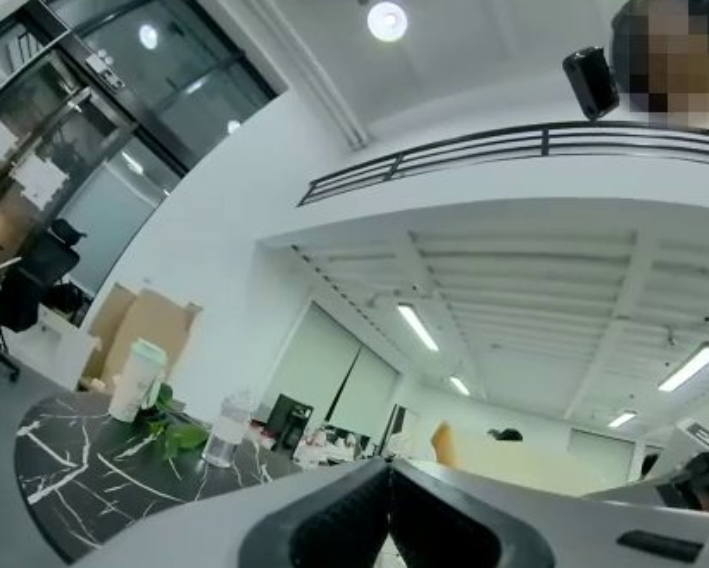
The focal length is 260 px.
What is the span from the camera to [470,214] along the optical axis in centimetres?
170.5

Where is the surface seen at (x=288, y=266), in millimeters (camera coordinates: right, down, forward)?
(-978, -269, 3925)

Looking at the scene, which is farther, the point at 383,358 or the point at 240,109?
the point at 383,358

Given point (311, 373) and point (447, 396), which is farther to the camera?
point (447, 396)

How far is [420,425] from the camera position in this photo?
229.70 inches

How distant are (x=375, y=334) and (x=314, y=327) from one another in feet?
4.996

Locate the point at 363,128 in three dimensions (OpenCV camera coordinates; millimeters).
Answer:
(99, -2665, 4273)

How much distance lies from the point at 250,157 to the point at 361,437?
18.933 ft

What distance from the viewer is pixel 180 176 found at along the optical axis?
3.064 m

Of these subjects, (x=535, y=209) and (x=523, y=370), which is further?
(x=523, y=370)

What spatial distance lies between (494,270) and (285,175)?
3.174 metres

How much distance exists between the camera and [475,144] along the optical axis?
2.402 metres

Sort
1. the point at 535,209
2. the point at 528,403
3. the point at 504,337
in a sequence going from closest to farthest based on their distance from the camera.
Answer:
the point at 535,209 < the point at 504,337 < the point at 528,403

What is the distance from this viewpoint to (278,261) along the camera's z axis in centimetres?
380.0

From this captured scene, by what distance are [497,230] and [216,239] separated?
313.3 cm

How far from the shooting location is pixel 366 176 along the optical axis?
3254 mm

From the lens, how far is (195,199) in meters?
2.979

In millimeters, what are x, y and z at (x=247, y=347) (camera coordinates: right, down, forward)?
(-1490, 840, 3429)

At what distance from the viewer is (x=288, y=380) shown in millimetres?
3988

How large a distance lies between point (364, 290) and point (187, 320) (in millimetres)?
2503

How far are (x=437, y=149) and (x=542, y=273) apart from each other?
175.5 centimetres

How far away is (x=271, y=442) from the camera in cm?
310.2

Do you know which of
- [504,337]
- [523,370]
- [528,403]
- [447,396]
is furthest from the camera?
[447,396]
